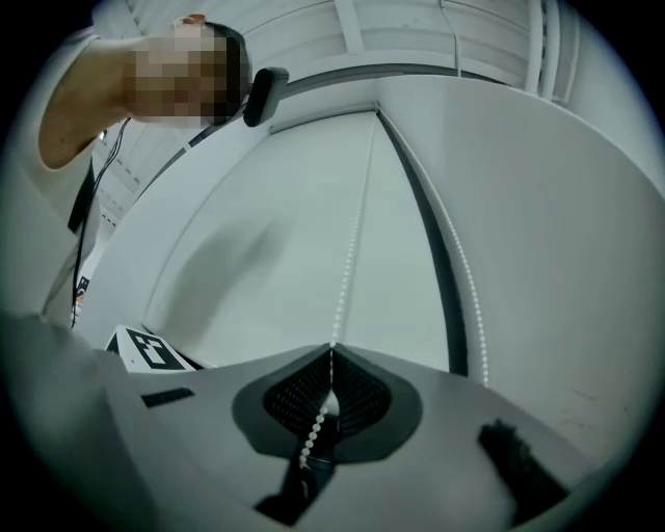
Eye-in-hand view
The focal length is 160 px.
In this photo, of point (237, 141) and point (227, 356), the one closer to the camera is point (227, 356).
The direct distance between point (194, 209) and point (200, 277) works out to 39 cm.
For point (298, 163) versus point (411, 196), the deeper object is point (298, 163).
